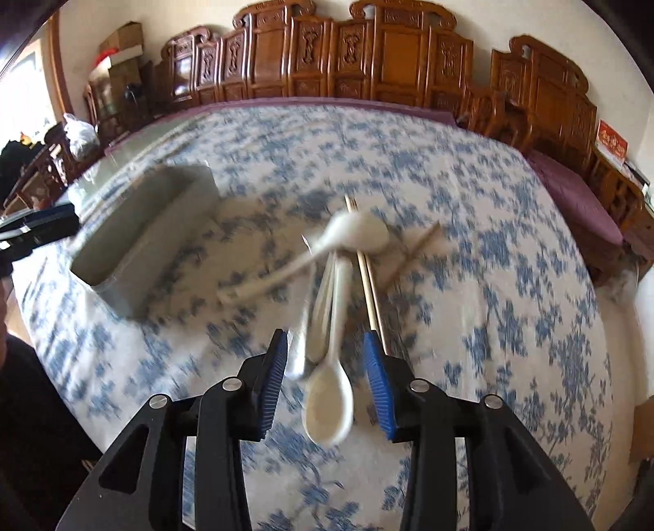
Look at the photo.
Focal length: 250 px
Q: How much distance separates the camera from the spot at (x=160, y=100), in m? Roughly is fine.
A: 1.26
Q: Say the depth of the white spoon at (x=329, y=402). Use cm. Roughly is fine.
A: 16
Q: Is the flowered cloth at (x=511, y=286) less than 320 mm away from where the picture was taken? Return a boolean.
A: True
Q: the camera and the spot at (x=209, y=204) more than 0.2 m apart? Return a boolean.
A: True
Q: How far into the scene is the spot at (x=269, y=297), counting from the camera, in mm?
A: 218
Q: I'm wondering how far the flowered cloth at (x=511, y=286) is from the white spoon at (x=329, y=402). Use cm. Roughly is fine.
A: 22
